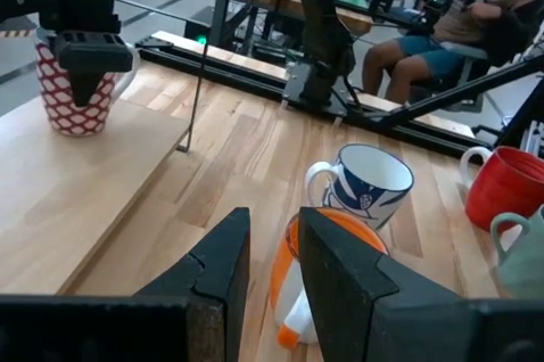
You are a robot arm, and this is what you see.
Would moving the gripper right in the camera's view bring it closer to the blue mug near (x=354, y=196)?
Yes.
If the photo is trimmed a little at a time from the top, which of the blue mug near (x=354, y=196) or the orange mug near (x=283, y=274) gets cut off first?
The blue mug.
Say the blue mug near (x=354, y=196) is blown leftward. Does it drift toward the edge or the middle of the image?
The middle.
